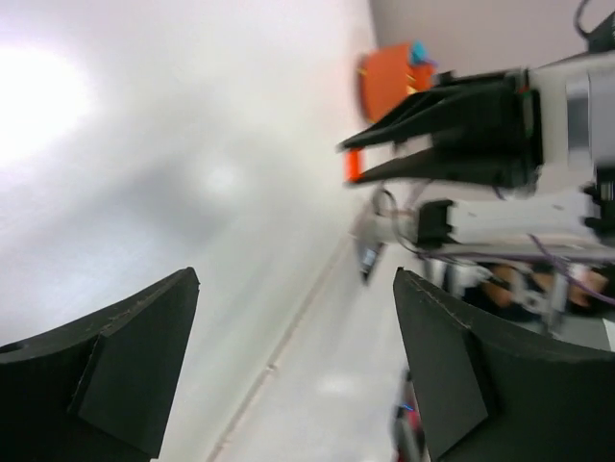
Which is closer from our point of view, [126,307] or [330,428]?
[126,307]

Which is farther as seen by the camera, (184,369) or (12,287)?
(184,369)

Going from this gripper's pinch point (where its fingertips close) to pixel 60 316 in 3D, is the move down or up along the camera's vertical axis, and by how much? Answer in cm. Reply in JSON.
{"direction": "down", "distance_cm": 3.6}

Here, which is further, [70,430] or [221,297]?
[221,297]

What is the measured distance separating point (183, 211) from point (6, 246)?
0.133 m

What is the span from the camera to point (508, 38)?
0.742 metres

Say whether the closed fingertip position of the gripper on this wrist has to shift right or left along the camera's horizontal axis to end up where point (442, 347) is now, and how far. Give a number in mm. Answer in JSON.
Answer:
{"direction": "right", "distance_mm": 41}

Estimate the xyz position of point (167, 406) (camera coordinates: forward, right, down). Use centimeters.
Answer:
(12.0, -4.6, 5.6)

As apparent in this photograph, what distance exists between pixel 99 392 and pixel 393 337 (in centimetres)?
85.8

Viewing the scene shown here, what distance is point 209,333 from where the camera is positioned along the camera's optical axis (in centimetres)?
35.6

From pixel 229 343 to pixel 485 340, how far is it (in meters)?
0.339

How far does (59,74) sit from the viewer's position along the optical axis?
0.238 m

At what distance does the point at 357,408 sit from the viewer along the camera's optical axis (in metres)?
0.680

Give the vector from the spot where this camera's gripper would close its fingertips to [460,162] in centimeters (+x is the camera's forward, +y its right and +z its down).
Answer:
(10.2, 10.7, -6.5)

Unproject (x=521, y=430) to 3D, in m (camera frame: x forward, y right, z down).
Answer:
(0.064, 0.036, 0.034)

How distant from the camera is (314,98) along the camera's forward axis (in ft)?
1.782

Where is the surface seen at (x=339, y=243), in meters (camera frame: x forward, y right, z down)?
(0.618, 0.047, 0.020)

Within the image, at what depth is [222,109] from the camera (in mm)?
372

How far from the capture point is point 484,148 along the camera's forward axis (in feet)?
0.809

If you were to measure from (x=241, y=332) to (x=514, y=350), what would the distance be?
0.359m

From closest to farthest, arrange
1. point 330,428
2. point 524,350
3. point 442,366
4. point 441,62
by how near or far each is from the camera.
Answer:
point 524,350
point 442,366
point 330,428
point 441,62

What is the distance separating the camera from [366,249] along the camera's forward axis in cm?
71.7

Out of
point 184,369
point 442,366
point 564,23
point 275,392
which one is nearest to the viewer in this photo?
point 442,366

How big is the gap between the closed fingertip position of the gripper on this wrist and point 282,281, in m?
0.323

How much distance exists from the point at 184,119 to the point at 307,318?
0.305 metres

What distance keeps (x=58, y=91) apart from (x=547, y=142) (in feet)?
0.993

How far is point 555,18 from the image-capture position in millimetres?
698
